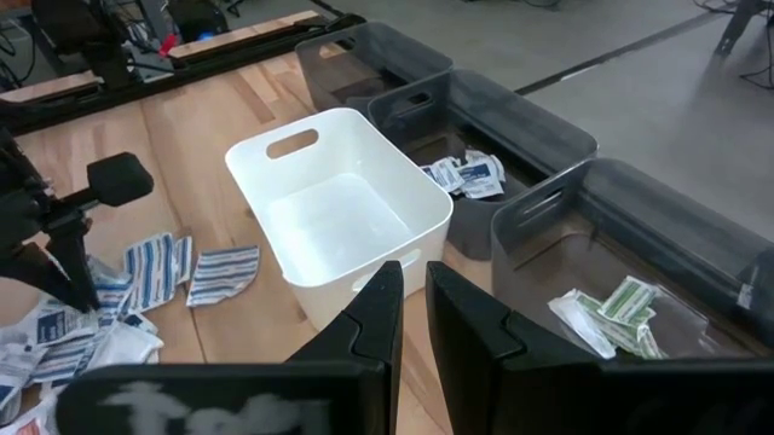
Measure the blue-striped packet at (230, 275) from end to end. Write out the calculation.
Real span ≈ 5.9 cm
Edges: (192, 280), (256, 272)
Span in the image = √((256 - 192)² + (280 - 272)²) = 64 px
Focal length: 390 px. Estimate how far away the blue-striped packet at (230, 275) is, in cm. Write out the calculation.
Depth = focal length · real span / span in the image = 390 · 5.9 / 64 = 36.0 cm
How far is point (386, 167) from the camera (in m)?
0.386
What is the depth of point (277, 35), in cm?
75.0
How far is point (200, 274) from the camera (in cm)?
36.2
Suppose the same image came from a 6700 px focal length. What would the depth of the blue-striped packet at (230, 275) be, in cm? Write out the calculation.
Depth = focal length · real span / span in the image = 6700 · 5.9 / 64 = 617.7 cm
